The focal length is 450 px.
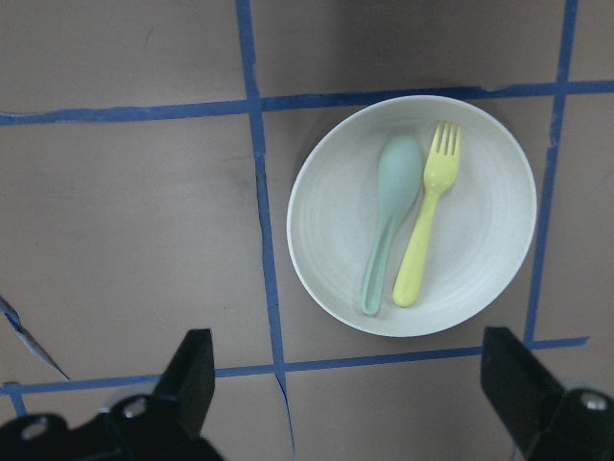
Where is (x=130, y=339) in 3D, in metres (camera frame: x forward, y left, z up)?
(0.395, 0.162, -0.097)

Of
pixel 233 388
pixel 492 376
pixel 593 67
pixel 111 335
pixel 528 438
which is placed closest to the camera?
pixel 528 438

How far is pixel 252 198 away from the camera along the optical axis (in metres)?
0.36

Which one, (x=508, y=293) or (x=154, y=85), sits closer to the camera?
(x=154, y=85)

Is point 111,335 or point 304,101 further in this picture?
point 111,335

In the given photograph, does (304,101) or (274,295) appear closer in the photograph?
(304,101)

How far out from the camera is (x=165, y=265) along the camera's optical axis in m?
0.37

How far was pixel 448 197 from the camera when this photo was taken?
37.7cm

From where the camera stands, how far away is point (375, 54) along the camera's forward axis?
0.33 meters

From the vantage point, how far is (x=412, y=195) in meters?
0.36

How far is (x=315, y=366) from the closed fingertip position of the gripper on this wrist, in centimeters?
27.8

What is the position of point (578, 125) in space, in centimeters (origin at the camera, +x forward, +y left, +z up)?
(36.3, -21.4, 8.4)

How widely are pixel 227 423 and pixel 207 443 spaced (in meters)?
0.39

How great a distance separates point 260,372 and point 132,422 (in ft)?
1.11

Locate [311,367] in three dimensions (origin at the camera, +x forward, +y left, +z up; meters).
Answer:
(0.422, 0.003, -0.130)

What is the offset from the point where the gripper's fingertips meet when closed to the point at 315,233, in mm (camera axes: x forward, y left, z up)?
(218, 11, 35)

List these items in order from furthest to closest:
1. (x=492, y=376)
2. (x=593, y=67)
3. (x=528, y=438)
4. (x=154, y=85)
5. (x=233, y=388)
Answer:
(x=233, y=388), (x=593, y=67), (x=154, y=85), (x=492, y=376), (x=528, y=438)

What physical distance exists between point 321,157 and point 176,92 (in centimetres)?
11.8

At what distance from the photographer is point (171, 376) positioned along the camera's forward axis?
0.372 ft

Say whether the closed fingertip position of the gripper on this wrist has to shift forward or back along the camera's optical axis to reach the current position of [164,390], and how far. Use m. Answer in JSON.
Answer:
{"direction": "back", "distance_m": 0.050}

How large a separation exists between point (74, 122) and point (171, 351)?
0.21 metres

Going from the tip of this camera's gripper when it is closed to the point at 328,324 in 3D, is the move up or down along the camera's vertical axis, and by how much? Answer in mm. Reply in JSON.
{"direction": "down", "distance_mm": 48}

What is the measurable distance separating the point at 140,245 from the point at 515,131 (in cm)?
31.8

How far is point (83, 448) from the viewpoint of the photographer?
0.10 meters

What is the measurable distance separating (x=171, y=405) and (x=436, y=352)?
364mm

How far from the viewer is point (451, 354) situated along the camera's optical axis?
17.02 inches

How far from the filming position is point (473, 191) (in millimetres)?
375
